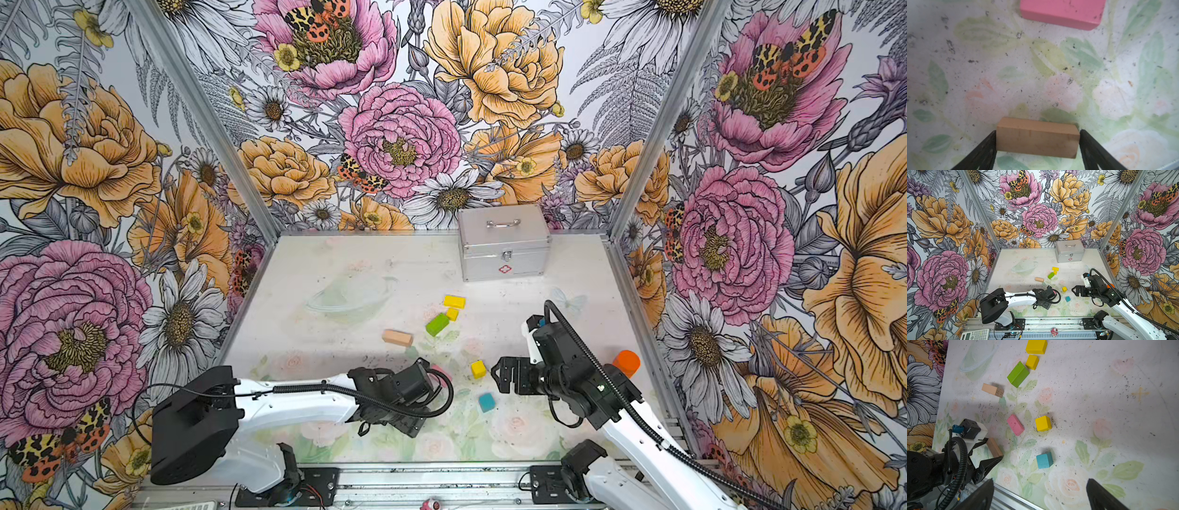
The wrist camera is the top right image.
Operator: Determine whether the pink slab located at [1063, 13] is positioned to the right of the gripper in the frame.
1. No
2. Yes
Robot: 2
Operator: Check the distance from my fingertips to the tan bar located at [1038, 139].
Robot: 0.4 inches
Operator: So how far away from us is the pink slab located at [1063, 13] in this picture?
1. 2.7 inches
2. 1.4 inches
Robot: 1
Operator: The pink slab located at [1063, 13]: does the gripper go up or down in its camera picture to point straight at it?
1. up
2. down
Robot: 1
